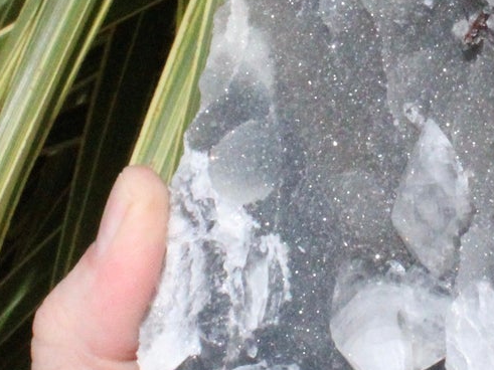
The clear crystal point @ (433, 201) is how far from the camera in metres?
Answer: 0.388
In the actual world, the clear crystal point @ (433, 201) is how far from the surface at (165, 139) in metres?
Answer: 0.116
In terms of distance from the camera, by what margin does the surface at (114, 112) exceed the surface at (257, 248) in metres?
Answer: 0.142
